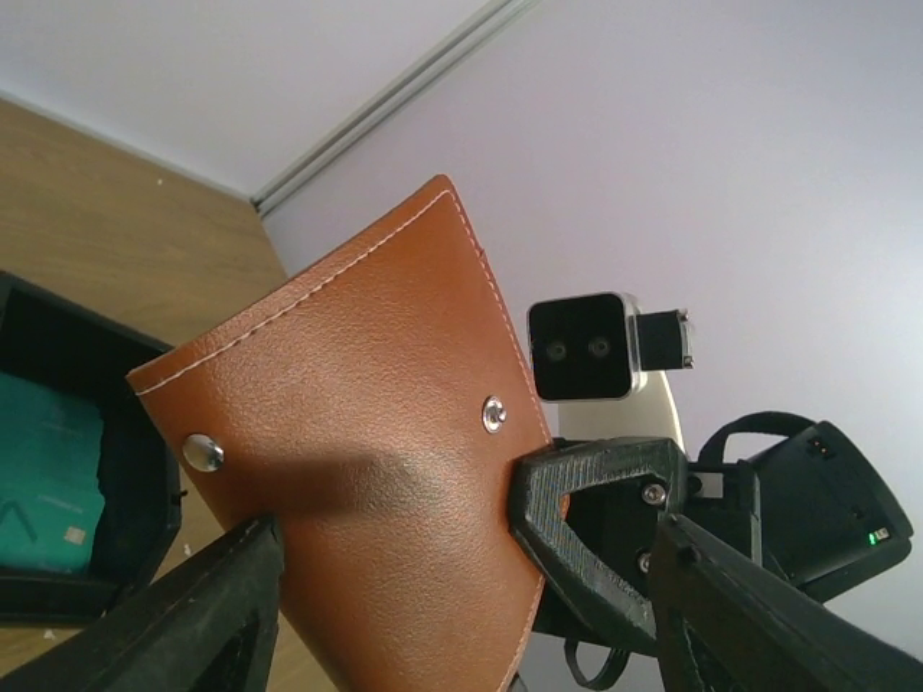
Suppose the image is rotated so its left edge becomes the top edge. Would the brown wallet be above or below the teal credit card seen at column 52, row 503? Below
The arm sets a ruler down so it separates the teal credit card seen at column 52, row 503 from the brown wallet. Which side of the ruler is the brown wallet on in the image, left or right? Right
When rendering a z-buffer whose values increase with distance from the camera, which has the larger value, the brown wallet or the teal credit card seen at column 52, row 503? The teal credit card
